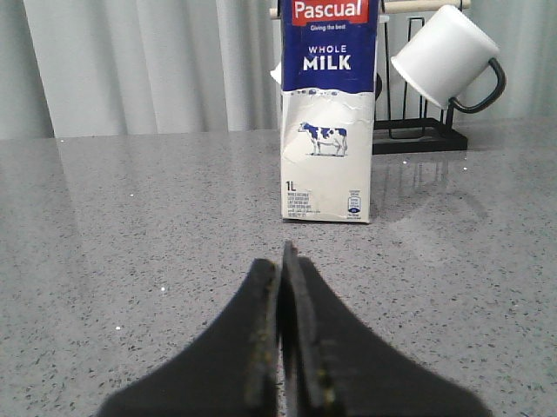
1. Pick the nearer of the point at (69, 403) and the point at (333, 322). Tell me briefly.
Looks like the point at (333, 322).
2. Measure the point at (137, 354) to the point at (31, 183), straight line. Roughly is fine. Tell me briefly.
Roughly 36 centimeters in a straight line.
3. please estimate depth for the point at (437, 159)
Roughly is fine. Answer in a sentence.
I'd estimate 52 centimeters.
